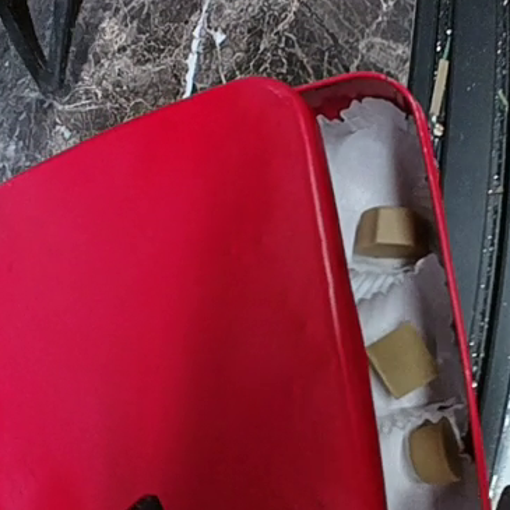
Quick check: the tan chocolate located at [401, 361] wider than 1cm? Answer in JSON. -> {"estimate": true}
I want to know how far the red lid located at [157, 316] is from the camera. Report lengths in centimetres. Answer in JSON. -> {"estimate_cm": 14.1}
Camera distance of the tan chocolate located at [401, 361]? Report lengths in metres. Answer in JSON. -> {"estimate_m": 0.173}
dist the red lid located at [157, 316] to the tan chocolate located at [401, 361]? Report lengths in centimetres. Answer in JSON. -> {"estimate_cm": 8.8}
